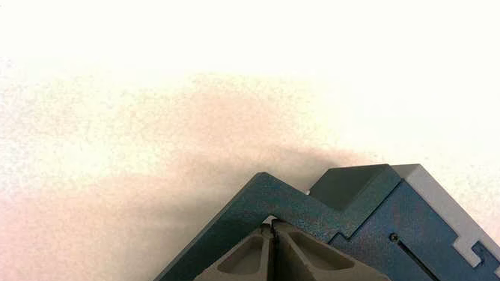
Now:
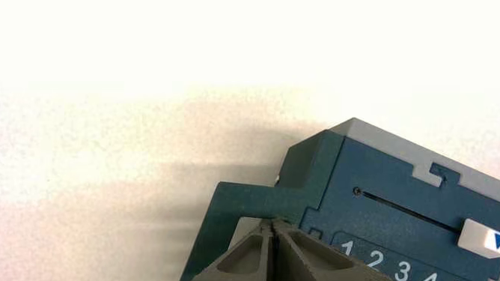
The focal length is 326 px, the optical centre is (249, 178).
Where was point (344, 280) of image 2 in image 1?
on the gripper
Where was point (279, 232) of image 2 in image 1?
on the gripper
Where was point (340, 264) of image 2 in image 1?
on the gripper
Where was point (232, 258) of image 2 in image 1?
on the gripper
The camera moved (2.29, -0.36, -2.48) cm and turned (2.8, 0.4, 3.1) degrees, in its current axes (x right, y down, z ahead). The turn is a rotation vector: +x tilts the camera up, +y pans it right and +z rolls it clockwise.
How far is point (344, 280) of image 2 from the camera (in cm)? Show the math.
In image 1: it moves with the camera, so can't triangulate
Estimated depth ≈ 8.2 cm
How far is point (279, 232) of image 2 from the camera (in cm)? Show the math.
In image 1: it moves with the camera, so can't triangulate
Estimated depth ≈ 12.2 cm
